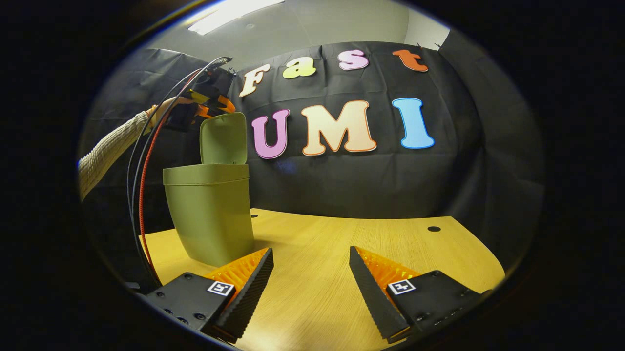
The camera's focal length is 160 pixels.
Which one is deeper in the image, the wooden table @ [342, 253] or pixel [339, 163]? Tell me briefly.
Pixel [339, 163], it's more distant.
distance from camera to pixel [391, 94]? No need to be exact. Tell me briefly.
It's 614 millimetres away.
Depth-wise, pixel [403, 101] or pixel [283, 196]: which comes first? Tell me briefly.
Pixel [403, 101] sits closer.
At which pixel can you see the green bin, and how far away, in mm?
[211, 214], 274 millimetres
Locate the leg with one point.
This image doesn't seem to have a leg in it.
